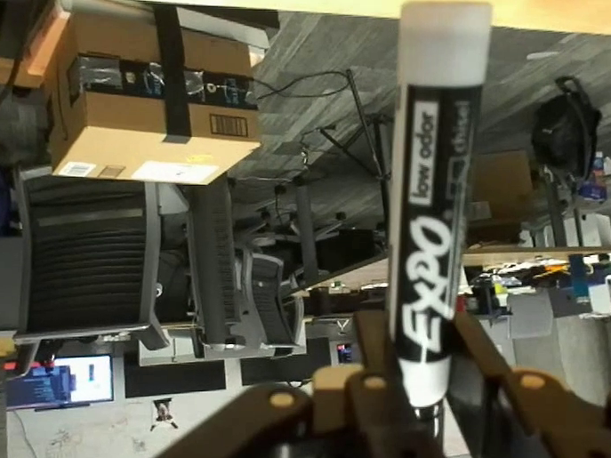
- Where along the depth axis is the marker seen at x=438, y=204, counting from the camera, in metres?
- Roughly 0.140 m from the viewpoint.
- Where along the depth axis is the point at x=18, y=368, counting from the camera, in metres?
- Roughly 3.261 m from the viewpoint.
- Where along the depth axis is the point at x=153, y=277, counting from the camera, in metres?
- Roughly 1.903 m from the viewpoint.
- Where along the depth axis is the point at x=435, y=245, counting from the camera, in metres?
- Roughly 0.143 m from the viewpoint.
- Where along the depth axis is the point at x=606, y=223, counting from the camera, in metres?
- Roughly 4.443 m from the viewpoint.
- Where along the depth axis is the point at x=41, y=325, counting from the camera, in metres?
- Roughly 1.832 m from the viewpoint.
